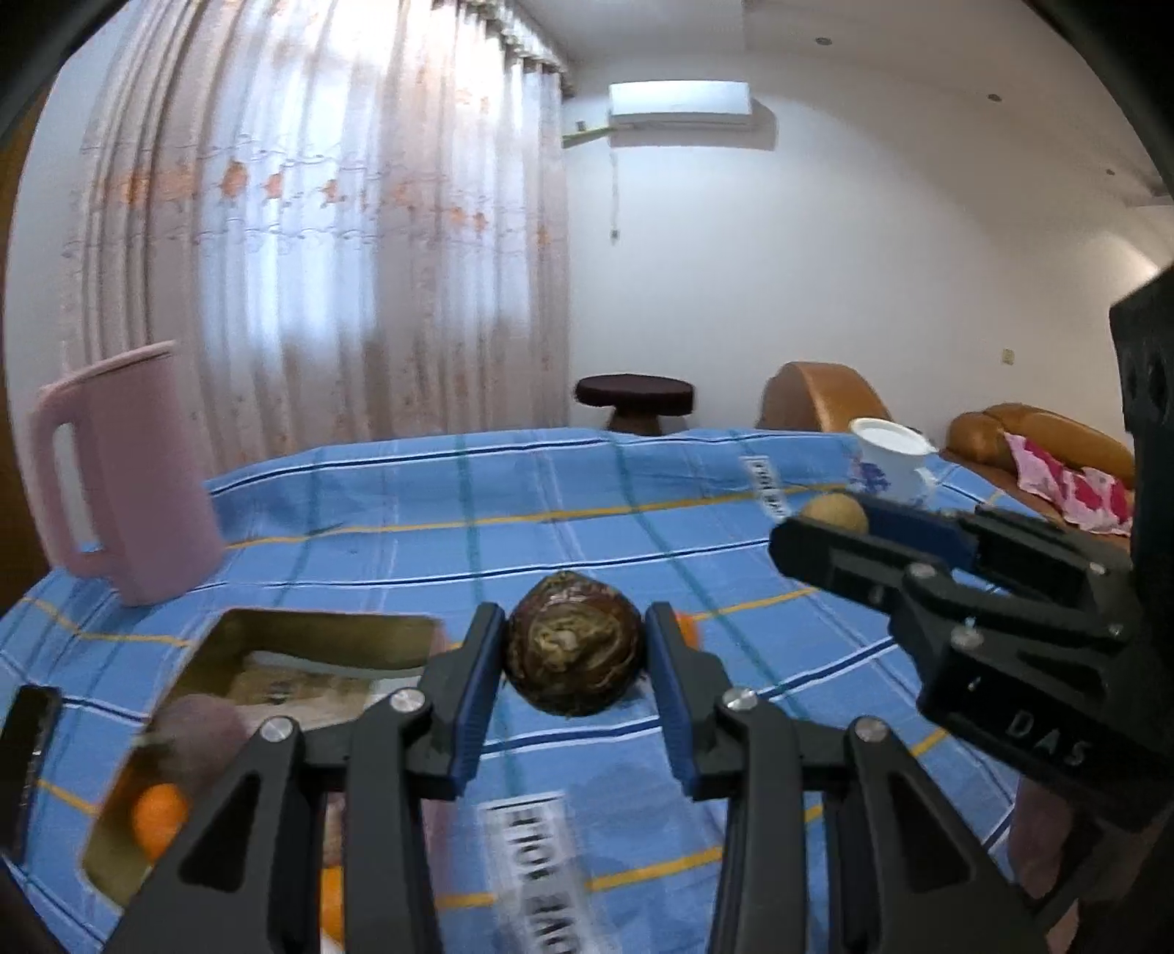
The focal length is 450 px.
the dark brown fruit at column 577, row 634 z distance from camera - 4.1 in.
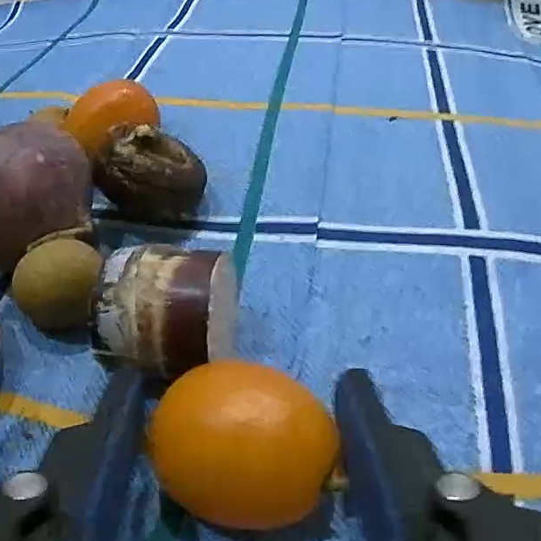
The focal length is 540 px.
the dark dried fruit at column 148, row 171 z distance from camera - 6.7 in.
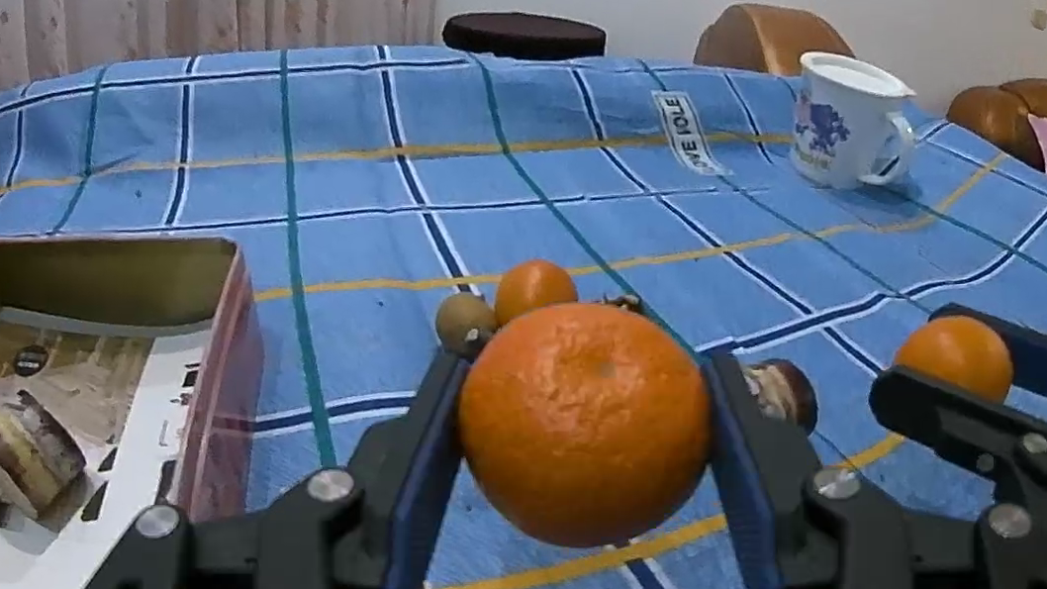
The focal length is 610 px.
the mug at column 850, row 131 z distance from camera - 18.0 in.
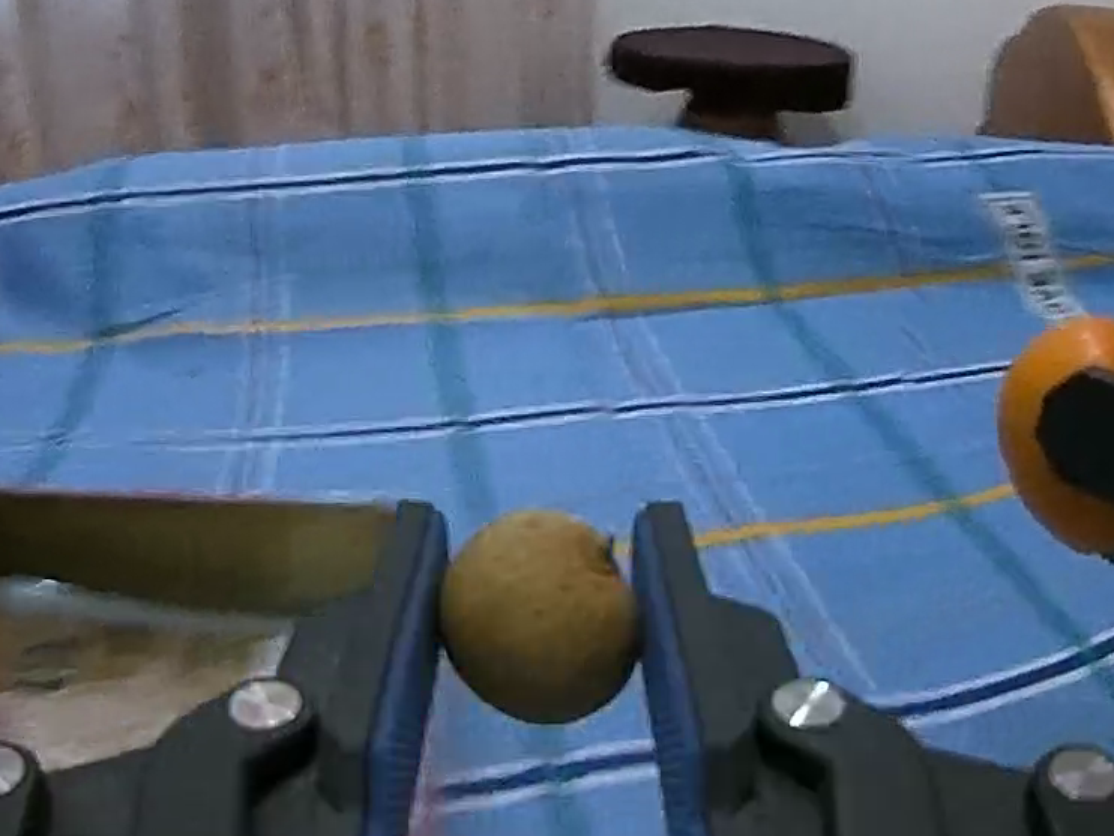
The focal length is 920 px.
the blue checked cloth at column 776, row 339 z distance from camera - 15.4 in.
